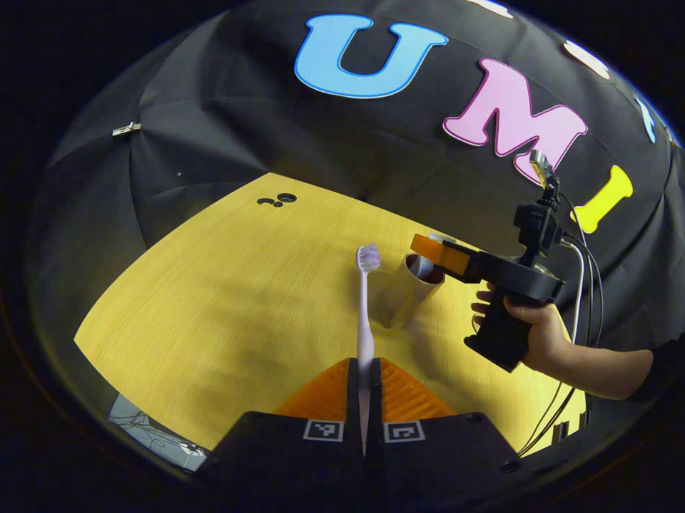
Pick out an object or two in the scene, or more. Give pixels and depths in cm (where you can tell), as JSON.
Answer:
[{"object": "white toothbrush", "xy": [364, 314]}, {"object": "wooden desktop", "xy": [210, 285], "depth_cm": 31.8}, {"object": "tan cup", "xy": [407, 292], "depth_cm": 32.9}]

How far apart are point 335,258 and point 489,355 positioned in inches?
13.30

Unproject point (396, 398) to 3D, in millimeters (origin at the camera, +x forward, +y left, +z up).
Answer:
(84, -23, -75)

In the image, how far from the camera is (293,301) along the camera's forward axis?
13.50 inches

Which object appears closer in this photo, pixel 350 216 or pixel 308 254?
pixel 308 254

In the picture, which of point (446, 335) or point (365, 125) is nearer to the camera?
point (446, 335)

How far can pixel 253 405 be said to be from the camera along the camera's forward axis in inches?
7.87

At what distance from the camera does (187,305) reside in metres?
0.276

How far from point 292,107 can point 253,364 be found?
0.624m

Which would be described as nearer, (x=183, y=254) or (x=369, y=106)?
(x=183, y=254)

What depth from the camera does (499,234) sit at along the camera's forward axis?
22.69 inches

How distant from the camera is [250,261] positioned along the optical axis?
15.08 inches

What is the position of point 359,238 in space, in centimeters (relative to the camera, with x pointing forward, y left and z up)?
(53.4, -4.1, 4.9)

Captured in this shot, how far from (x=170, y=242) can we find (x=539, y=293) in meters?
0.552

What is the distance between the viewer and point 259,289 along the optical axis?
342 mm

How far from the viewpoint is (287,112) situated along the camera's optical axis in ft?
1.558

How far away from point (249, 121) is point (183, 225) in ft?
1.228

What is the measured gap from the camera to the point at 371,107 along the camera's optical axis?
0.424m
